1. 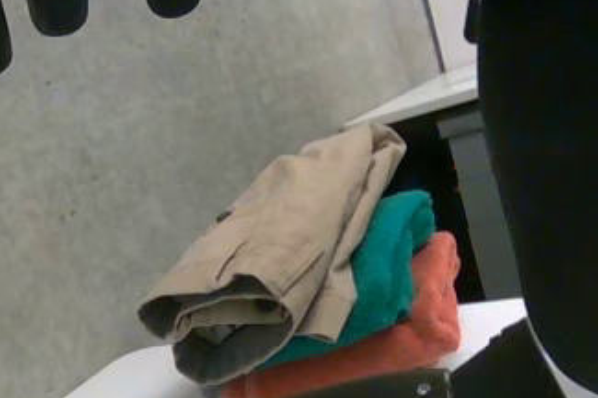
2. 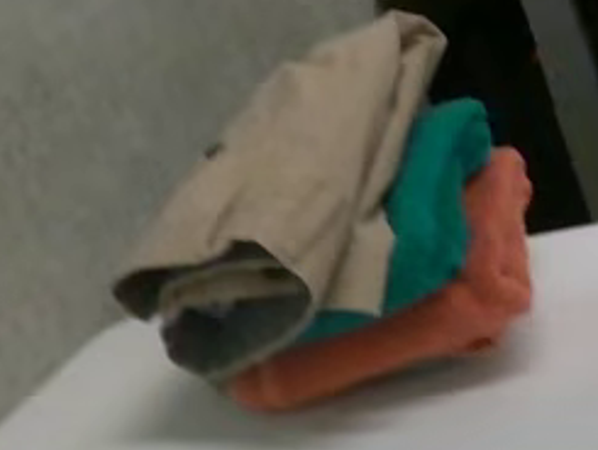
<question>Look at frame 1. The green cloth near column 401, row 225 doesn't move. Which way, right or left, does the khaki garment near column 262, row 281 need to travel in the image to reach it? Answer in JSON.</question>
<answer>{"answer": "right"}</answer>
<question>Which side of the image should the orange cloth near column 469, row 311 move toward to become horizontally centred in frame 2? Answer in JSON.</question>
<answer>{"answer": "left"}</answer>
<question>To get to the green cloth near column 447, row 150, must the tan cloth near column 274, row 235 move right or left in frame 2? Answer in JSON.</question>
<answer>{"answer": "right"}</answer>
